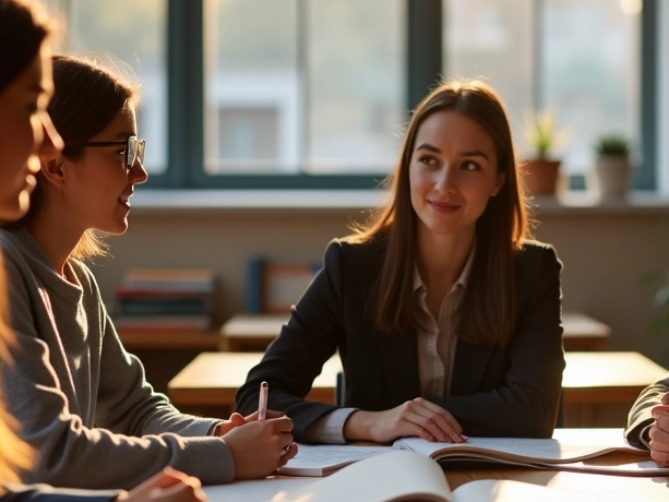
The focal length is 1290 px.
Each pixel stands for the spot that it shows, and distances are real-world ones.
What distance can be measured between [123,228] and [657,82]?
12.6ft

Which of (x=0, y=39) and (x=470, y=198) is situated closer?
(x=0, y=39)

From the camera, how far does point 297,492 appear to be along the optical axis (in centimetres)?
163

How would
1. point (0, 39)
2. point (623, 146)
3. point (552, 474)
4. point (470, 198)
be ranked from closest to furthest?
1. point (0, 39)
2. point (552, 474)
3. point (470, 198)
4. point (623, 146)

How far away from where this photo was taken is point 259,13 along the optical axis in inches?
214

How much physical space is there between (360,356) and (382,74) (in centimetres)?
319

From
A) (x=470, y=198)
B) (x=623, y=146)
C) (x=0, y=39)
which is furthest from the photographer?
(x=623, y=146)

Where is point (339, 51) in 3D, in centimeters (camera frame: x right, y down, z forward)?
(2, -84, 544)

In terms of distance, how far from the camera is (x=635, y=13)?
542 cm

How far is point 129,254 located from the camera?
5.10 meters

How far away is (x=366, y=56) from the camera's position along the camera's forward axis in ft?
17.8

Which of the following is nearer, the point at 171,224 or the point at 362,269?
the point at 362,269

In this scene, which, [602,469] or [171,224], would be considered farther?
[171,224]

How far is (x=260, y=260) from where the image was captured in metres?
5.02

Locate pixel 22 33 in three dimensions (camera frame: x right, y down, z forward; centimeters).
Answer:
(-28, -20, 120)

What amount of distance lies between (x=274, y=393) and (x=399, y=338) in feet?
0.92

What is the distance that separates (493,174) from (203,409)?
1.67 m

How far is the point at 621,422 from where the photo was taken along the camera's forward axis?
504cm

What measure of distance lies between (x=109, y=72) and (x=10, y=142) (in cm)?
81

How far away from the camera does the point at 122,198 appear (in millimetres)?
1997

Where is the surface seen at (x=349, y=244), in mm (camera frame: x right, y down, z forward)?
(30, -11, 2459)

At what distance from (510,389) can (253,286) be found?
2866mm

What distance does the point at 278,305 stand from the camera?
5053mm
